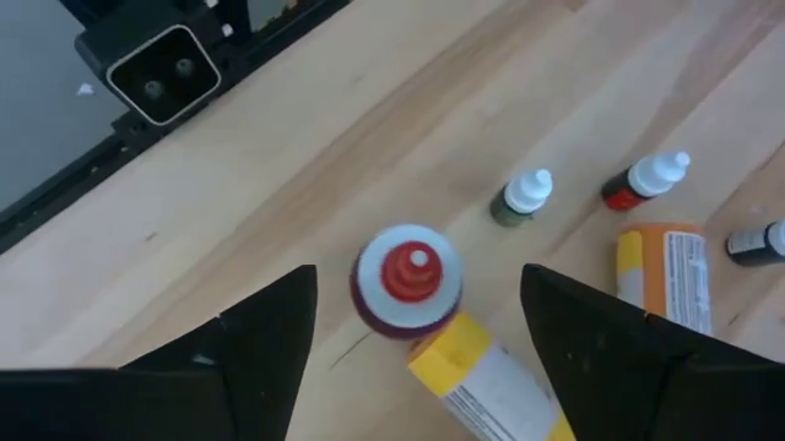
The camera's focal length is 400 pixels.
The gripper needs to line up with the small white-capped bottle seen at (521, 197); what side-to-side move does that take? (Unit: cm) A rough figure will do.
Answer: 5 cm right
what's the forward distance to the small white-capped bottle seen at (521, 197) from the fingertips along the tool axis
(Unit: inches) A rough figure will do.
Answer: approximately 3 in
